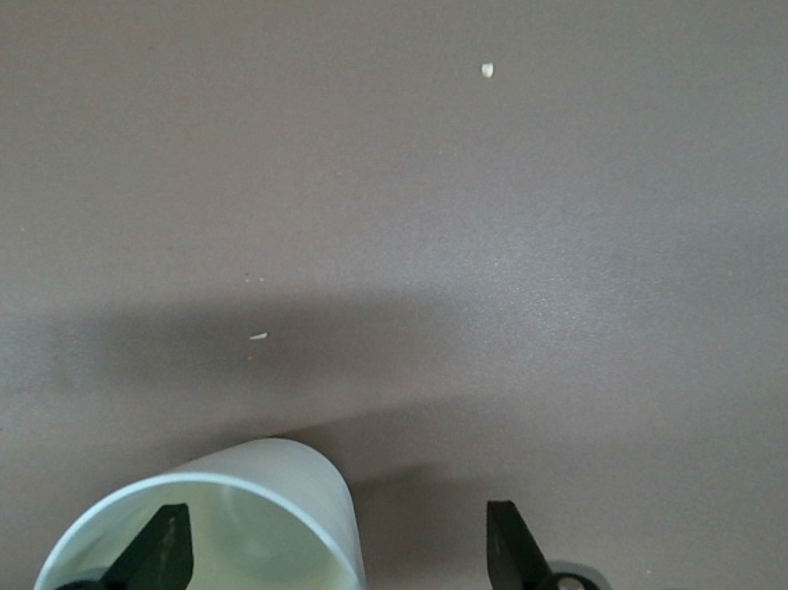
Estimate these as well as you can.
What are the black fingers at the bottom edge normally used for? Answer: They are normally used for gripping and picking things up.
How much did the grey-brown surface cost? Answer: Can't tell from a photo.
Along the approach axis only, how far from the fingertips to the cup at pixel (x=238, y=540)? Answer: 3.1 cm
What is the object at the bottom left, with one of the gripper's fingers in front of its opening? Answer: It is a white cup lying with its open end facing the camera.
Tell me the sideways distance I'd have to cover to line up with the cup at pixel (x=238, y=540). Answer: left: 3.9 cm
